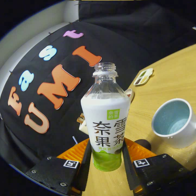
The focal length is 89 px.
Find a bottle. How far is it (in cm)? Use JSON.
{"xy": [106, 122], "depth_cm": 8.7}
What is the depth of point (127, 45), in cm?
73.4
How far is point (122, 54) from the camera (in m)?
0.727
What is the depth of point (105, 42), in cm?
69.7
